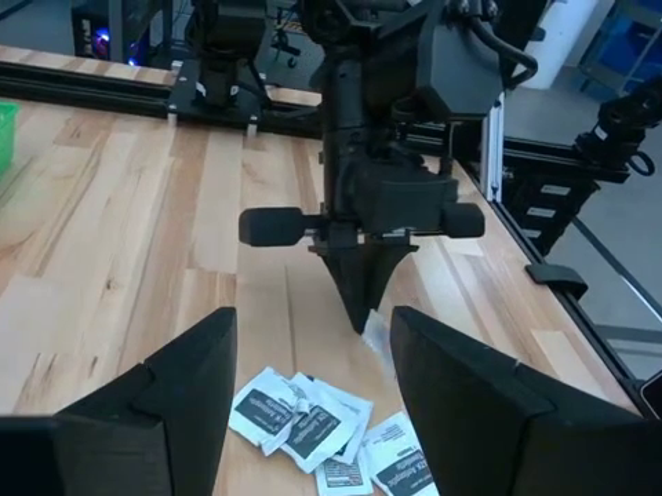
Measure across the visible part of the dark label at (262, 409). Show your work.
Actual size ≈ 3.3 cm
Edges: (244, 397), (285, 425)
Apparent size = √((285 − 244)² + (425 − 397)²) = 50 px
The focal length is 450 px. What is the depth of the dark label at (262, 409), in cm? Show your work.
Distance from the camera = focal length × actual size ÷ apparent size = 450 × 3.3 ÷ 50 = 29.7 cm
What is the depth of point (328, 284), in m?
0.401
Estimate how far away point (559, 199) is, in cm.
69.5
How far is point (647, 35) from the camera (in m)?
3.567
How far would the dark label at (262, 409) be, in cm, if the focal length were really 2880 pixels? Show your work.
Distance from the camera = focal length × actual size ÷ apparent size = 2880 × 3.3 ÷ 50 = 190.1 cm
